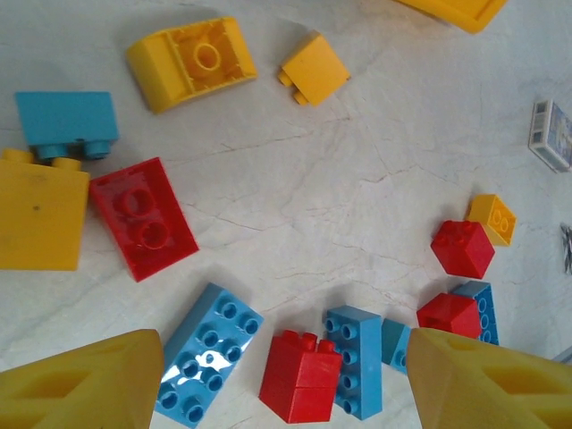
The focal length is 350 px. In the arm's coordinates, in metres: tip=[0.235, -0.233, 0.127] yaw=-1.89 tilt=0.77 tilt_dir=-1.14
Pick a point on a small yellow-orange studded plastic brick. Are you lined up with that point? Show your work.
Small yellow-orange studded plastic brick: pixel (313, 69)
Spot straight below the gripper: (162, 291)
Error right in the image ≈ 0.078 m
Error up in the image ≈ 0.126 m
Image right, in the arm's axes = (cos(yaw), sin(yaw)) = (cos(-1.89), sin(-1.89)) = (-0.314, -0.949)
Image up, in the arm's axes = (-sin(yaw), cos(yaw)) = (0.949, -0.314)
Move = error right * image right + error up * image up = 0.078 * (-0.314, -0.949) + 0.126 * (0.949, -0.314) = (0.095, -0.114) m
Goal = tip + move = (0.235, -0.233) + (0.095, -0.114) = (0.330, -0.347) m
Distance to move = sqrt(0.095^2 + (-0.114)^2) = 0.148 m
Lined up (within 0.02 m)? 0.148 >= 0.02, so no
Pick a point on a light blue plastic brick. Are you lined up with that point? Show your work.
Light blue plastic brick: pixel (209, 341)
Spot straight below the gripper: (162, 291)
Error right in the image ≈ 0.017 m
Error up in the image ≈ -0.024 m
Image right, in the arm's axes = (cos(yaw), sin(yaw)) = (cos(-1.89), sin(-1.89)) = (-0.314, -0.949)
Image up, in the arm's axes = (-sin(yaw), cos(yaw)) = (0.949, -0.314)
Move = error right * image right + error up * image up = 0.017 * (-0.314, -0.949) + (-0.024) * (0.949, -0.314) = (-0.028, -0.009) m
Goal = tip + move = (0.235, -0.233) + (-0.028, -0.009) = (0.207, -0.242) m
Distance to move = sqrt((-0.028)^2 + (-0.009)^2) = 0.029 m
Lined up (within 0.02 m)? 0.029 >= 0.02, so no
